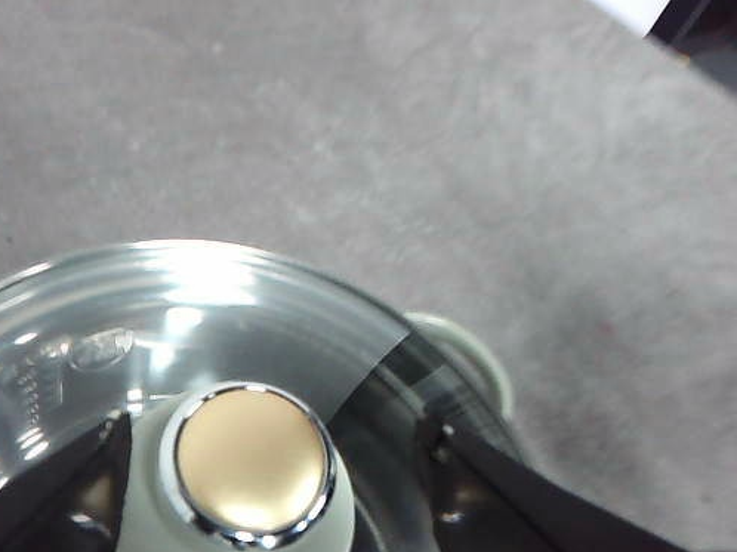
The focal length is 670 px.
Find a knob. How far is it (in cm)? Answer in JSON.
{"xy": [252, 462], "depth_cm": 16.7}
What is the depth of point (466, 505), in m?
0.108
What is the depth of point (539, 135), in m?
0.654
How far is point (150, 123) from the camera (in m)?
0.538
